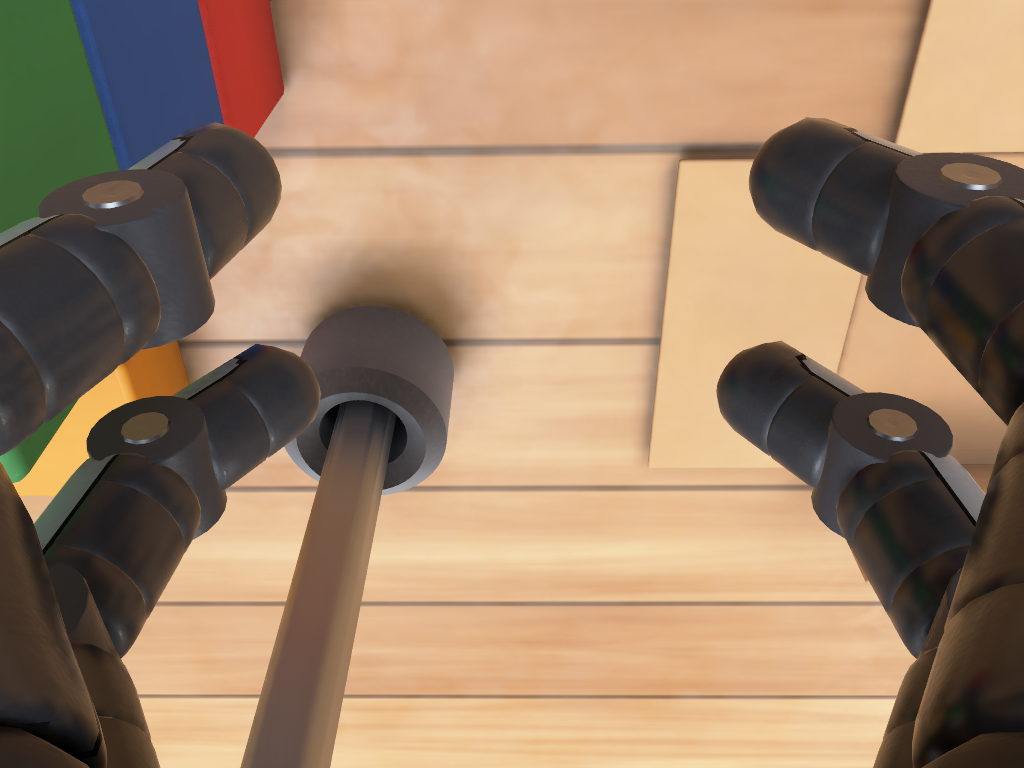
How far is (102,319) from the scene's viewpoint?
9.2cm

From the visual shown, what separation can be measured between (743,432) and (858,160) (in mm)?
47

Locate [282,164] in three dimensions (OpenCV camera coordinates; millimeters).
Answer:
(-101, -97, 386)

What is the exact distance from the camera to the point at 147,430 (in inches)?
4.89

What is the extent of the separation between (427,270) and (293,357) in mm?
279

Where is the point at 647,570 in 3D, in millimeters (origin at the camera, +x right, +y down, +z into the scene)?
(83, 115, 540)

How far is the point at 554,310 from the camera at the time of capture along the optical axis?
42.9cm

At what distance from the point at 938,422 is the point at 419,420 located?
28.2 cm

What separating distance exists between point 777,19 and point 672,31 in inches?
1.63

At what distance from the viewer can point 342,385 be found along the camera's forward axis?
0.38 metres

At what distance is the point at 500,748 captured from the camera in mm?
658

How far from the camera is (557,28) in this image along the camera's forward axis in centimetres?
35.1

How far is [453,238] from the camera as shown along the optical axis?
407mm

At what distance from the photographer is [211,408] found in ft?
0.43

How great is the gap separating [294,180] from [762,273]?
217mm

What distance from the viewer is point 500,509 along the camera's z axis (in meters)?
0.51

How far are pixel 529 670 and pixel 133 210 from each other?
1.804ft

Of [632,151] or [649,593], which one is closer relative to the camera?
[632,151]

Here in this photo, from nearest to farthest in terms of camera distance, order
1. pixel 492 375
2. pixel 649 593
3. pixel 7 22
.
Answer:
1. pixel 7 22
2. pixel 492 375
3. pixel 649 593

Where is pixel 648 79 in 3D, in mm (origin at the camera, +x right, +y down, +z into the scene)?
(56, -126, 363)

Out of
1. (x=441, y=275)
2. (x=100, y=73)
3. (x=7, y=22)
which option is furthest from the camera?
(x=441, y=275)

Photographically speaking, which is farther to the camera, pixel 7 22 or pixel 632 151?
pixel 632 151

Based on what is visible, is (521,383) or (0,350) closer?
(0,350)
